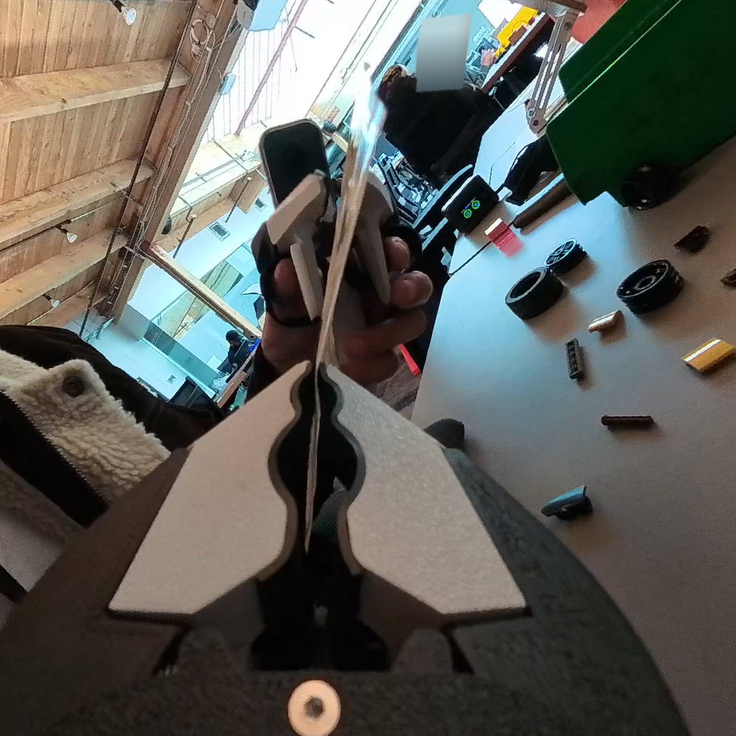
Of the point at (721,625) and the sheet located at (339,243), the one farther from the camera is the point at (721,625).
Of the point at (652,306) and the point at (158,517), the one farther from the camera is the point at (652,306).
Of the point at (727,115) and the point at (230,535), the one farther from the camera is the point at (727,115).
